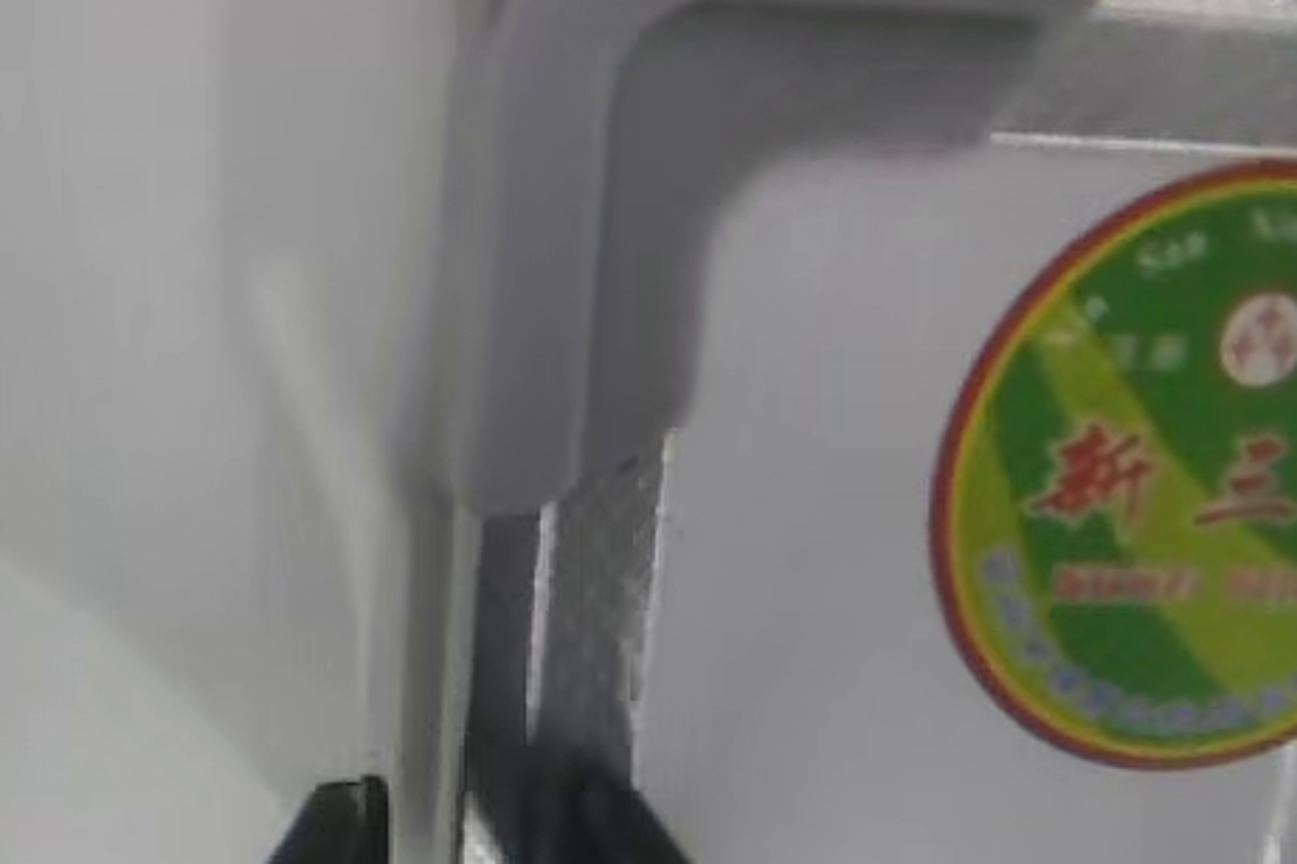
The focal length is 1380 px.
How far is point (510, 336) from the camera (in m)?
0.107
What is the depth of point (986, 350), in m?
0.117
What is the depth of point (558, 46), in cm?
10.1
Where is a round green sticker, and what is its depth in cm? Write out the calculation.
Location: (1166, 468)
Endpoints: (1140, 198), (1140, 764)
Size in pixels = 764 - 198 = 566 px
Physical size ≈ 5.3 cm
Depth = focal length × physical size / size in pixels = 1380 × 5.3 / 566 = 12.9 cm
